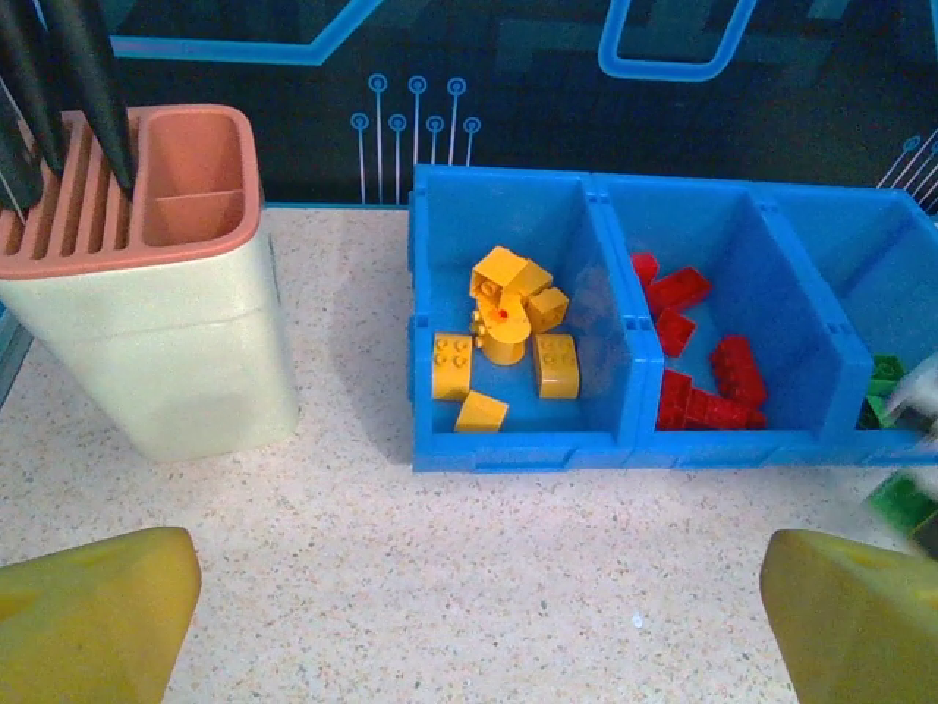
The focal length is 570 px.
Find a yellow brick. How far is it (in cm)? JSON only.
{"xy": [554, 351], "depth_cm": 48.2}
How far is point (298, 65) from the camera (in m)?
0.51
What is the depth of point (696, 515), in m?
0.43
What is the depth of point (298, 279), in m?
0.54
